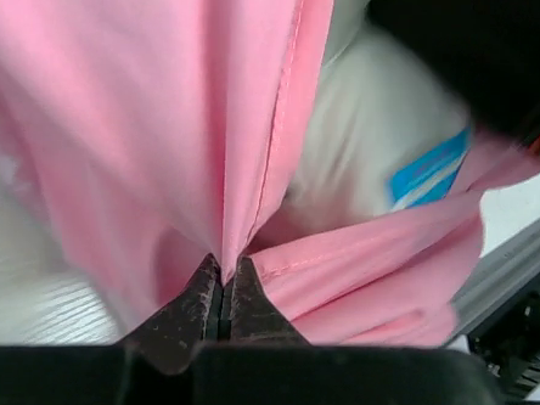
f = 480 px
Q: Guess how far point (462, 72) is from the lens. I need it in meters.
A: 0.190 m
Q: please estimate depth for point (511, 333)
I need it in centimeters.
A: 45.8 cm
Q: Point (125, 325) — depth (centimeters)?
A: 22.8 cm
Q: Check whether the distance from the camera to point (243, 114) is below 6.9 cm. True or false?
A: False
